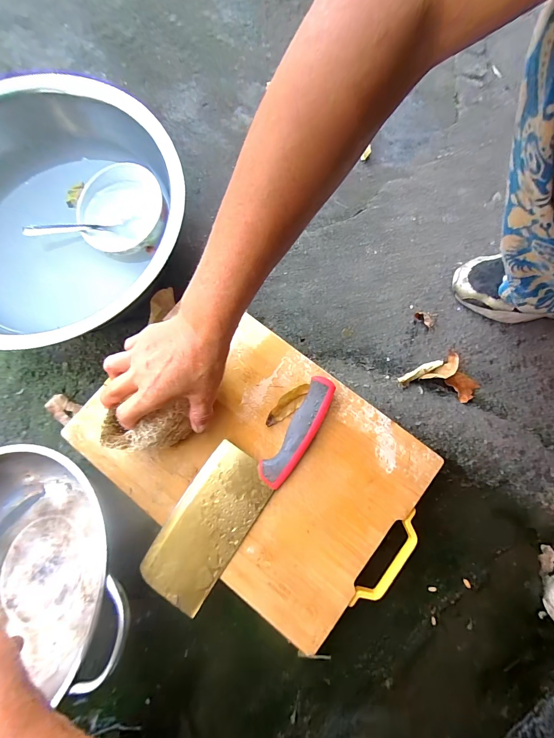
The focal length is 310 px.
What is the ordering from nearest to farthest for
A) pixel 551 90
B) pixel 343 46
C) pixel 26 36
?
1. pixel 343 46
2. pixel 551 90
3. pixel 26 36

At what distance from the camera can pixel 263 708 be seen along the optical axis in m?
0.36

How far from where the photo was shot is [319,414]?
1.183ft

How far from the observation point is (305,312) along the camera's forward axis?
0.46 m

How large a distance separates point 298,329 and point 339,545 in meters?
0.28

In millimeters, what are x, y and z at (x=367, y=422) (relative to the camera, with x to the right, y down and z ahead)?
(110, 65, 376)

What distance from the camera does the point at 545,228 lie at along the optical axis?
0.779ft

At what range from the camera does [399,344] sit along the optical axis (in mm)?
444

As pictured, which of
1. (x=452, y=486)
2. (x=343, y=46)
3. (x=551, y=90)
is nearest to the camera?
(x=343, y=46)

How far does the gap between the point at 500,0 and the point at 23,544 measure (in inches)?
23.79

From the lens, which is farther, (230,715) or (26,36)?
(26,36)

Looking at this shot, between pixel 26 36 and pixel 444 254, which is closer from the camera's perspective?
pixel 444 254

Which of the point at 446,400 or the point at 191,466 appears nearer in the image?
the point at 191,466

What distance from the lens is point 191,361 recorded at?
0.26 m

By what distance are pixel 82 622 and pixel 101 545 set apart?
2.93 inches

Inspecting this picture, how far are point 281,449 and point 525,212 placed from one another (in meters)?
0.31

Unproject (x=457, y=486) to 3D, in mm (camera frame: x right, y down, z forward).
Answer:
(233, 152, 401)

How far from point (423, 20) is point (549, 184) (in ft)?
0.47

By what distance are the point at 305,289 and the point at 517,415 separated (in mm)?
339

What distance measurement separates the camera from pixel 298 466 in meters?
0.37

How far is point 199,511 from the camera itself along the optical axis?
35.4 centimetres

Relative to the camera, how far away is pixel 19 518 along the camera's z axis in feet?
1.31

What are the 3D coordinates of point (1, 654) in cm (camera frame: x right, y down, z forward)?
(-17.4, 18.1, 19.7)
